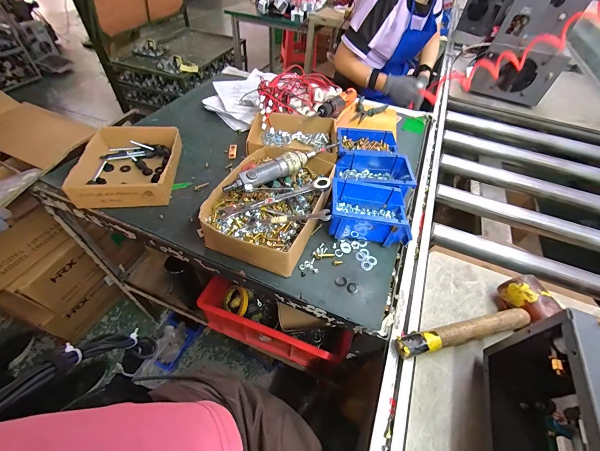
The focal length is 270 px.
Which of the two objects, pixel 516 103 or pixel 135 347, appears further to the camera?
pixel 516 103

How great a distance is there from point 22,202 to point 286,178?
71.2 cm

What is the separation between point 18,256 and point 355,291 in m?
0.914

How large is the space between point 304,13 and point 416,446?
1.994 m

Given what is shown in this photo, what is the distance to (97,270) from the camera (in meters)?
0.961

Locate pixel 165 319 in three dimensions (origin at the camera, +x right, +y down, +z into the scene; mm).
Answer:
(-560, 389, 1127)

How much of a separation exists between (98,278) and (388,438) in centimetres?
105.0

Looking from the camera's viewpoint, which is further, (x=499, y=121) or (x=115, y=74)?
(x=115, y=74)

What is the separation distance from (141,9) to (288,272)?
209.2cm

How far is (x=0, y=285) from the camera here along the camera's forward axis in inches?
28.80

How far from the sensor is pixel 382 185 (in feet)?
1.770

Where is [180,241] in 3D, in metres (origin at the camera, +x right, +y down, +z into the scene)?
(-0.220, 0.030, 0.502)

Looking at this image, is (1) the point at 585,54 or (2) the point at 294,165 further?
(1) the point at 585,54

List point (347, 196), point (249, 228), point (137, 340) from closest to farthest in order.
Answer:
point (137, 340), point (249, 228), point (347, 196)

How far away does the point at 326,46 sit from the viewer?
7.054ft

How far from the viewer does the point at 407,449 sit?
34.3 centimetres

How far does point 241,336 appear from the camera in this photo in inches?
30.21

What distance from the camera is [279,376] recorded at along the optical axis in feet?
3.358

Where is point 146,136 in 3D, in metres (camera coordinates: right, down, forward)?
(-0.370, -0.215, 0.652)

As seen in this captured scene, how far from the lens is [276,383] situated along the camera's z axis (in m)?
1.019

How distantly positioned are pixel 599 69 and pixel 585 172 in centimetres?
167.8

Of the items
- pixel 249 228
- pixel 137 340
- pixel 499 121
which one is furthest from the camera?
pixel 499 121

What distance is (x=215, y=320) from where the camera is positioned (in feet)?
2.478
